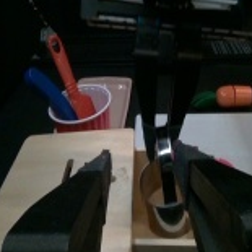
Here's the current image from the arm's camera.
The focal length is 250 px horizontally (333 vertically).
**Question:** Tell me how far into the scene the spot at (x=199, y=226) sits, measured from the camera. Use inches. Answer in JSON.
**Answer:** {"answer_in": 4.5}

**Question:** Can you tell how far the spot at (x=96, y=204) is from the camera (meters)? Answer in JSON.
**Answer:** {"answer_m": 0.109}

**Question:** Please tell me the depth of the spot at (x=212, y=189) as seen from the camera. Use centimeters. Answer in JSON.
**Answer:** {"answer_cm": 9.3}

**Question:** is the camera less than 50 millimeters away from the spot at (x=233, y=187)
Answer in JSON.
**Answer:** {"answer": false}

